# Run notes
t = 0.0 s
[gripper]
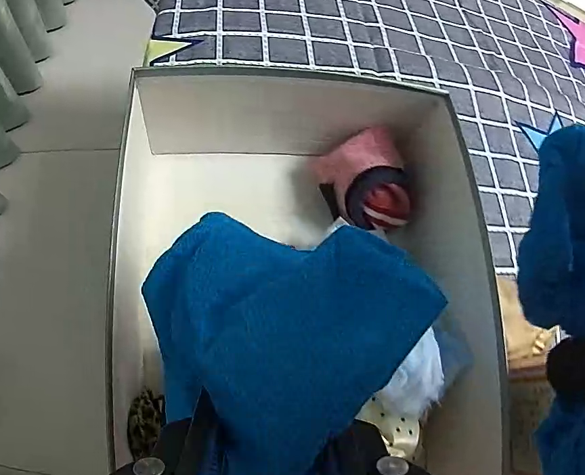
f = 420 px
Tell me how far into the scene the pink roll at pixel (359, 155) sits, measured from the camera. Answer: Around 0.28 meters
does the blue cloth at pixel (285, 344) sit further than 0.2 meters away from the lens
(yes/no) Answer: No
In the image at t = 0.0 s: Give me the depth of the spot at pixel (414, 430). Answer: Around 0.21 meters
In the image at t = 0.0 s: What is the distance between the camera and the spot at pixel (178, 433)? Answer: Around 0.08 meters
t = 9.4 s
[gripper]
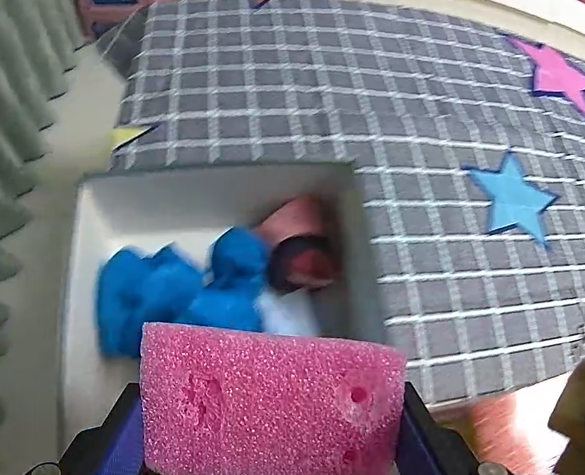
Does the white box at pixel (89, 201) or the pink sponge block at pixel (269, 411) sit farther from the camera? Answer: The white box
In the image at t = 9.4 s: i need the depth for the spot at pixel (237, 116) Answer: Around 0.43 meters
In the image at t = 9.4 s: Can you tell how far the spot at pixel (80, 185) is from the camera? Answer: Around 0.27 meters
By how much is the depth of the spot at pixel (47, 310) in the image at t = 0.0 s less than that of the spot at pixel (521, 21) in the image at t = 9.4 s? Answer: 0.86 meters
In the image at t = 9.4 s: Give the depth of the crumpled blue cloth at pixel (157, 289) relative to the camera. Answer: Around 0.26 meters
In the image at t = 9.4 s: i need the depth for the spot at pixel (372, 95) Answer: Around 0.46 meters
